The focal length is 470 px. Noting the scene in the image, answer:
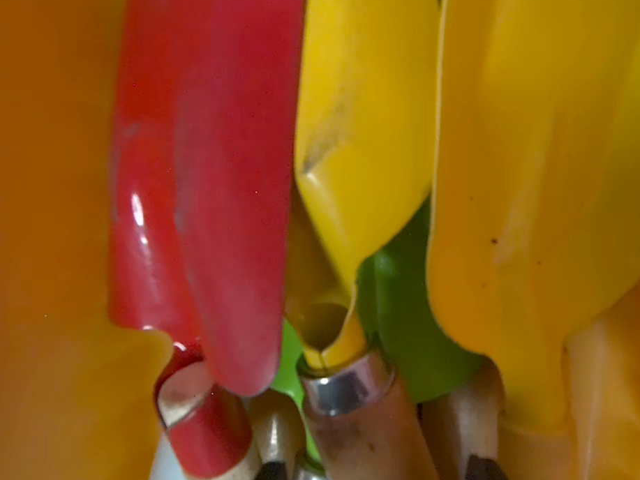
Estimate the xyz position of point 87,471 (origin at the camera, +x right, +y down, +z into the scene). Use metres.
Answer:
(-0.058, 0.055, 0.131)

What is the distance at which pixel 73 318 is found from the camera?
122mm

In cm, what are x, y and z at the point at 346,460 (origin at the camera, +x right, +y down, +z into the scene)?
(0.6, 3.9, 9.2)

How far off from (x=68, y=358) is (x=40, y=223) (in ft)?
0.10

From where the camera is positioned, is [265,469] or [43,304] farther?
[43,304]

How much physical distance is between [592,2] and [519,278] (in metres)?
0.05

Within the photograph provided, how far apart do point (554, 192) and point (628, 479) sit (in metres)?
0.08

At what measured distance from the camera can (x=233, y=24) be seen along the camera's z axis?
0.278 feet

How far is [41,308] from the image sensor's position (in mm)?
114

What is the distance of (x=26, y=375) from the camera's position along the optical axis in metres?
0.11

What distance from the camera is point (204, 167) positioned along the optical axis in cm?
8.7

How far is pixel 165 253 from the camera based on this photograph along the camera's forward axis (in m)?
0.11

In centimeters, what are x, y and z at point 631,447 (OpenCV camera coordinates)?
(8.4, 5.2, 11.9)

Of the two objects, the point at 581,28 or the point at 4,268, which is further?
the point at 4,268

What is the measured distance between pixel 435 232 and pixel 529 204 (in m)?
0.03

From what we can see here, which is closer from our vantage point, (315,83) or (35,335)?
(315,83)

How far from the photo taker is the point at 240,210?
0.09 meters

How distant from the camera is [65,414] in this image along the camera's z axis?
12.3 centimetres

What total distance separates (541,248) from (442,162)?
0.03 metres

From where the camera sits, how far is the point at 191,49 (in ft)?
0.29
